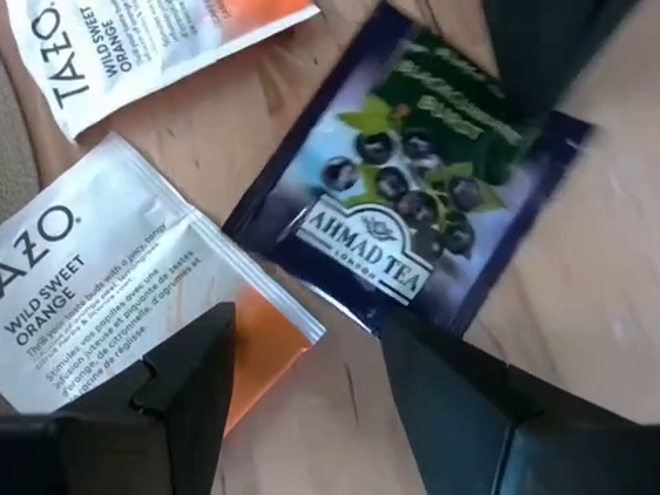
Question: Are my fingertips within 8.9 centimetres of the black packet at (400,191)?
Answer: Yes.

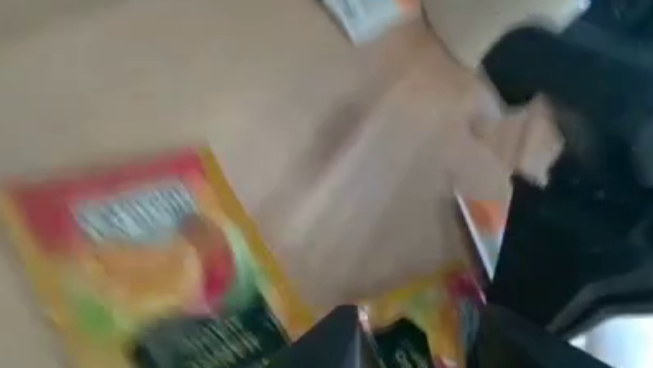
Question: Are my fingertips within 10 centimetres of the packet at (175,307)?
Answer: Yes.

